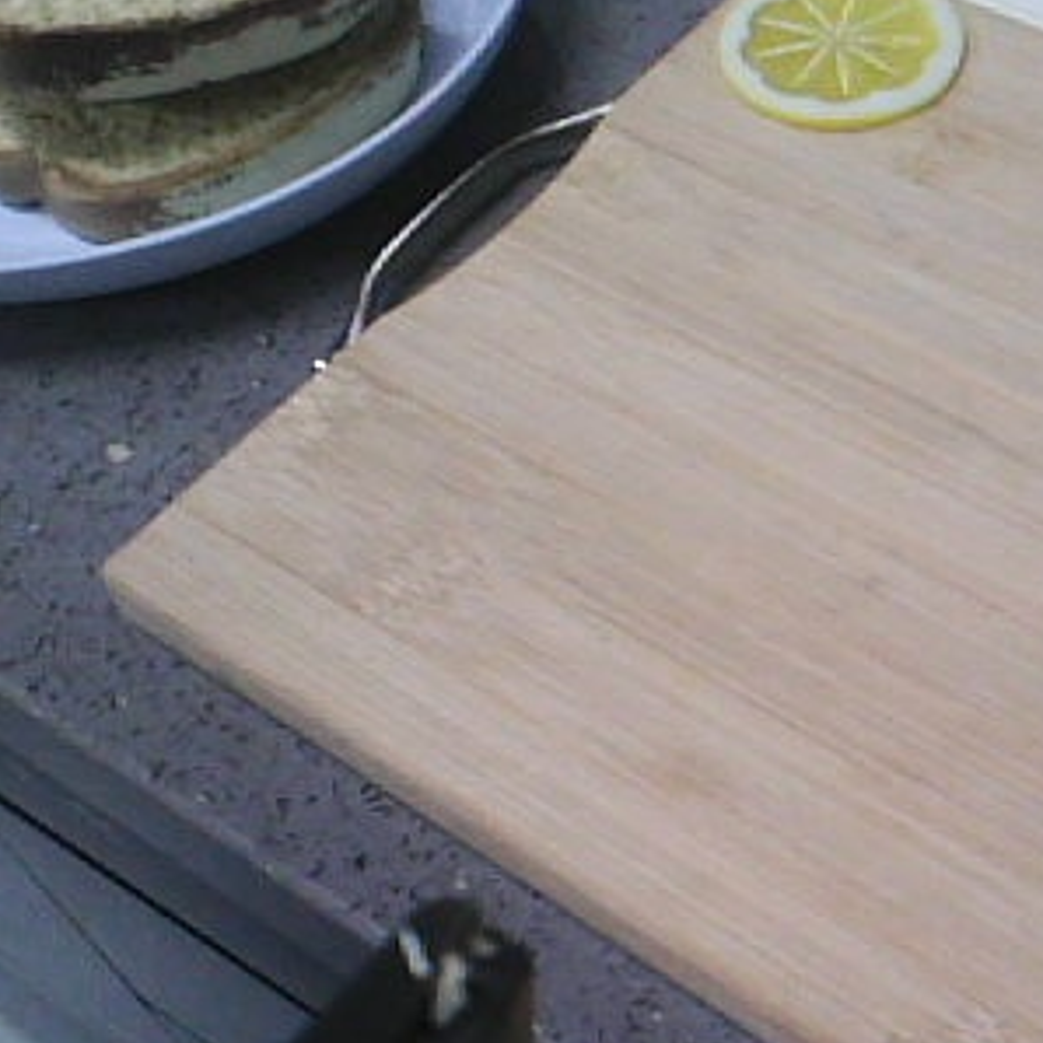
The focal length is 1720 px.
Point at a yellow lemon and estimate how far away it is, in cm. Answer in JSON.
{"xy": [838, 47], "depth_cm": 40.9}
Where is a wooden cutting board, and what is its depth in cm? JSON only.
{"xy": [831, 512], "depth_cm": 33.3}
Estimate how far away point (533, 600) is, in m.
0.32
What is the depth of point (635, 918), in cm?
28.7
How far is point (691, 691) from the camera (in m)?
0.31
